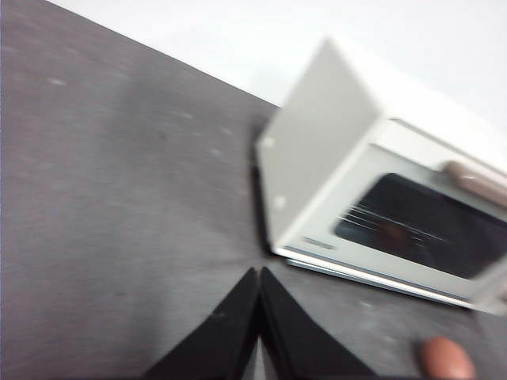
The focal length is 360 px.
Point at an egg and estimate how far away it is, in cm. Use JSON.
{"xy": [444, 359], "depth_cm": 37.6}
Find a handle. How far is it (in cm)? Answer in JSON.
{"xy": [467, 178], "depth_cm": 29.2}
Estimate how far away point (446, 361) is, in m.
0.376
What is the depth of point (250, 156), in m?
0.555
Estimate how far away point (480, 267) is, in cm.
42.3
